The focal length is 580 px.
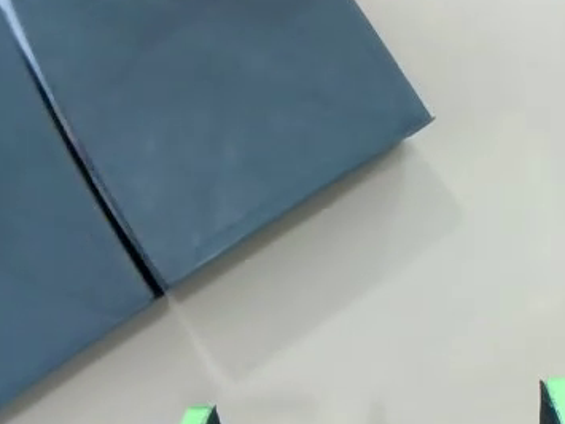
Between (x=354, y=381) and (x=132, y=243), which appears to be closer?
(x=132, y=243)

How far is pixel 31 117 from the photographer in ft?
1.171

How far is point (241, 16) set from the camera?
0.385m

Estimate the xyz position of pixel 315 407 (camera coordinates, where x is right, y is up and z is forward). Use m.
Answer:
(0.021, -0.134, 0.384)

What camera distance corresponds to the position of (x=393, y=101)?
1.281 feet

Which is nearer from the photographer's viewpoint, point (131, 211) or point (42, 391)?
point (131, 211)

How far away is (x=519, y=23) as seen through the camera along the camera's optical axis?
496 millimetres

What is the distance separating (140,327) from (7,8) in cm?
25.7

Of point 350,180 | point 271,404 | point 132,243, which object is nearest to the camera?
point 132,243

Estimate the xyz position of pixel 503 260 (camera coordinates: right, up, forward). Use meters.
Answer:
(0.168, -0.036, 0.417)

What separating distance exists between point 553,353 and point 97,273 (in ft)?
1.075

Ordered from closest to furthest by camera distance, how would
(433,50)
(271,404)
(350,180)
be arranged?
(271,404), (350,180), (433,50)

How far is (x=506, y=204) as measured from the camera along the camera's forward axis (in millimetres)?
433

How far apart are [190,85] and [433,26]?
9.61 inches

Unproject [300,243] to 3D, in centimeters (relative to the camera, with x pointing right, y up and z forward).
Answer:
(1.3, -2.3, 42.5)

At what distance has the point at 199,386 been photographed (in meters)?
0.391

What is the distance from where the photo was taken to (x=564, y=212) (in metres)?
0.430

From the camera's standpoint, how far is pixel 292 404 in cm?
38.6

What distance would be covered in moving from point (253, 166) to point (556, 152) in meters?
0.260

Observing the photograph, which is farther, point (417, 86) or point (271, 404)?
point (417, 86)

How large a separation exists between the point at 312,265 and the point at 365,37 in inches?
6.61

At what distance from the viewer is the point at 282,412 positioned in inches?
15.09

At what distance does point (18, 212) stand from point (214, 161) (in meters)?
0.133
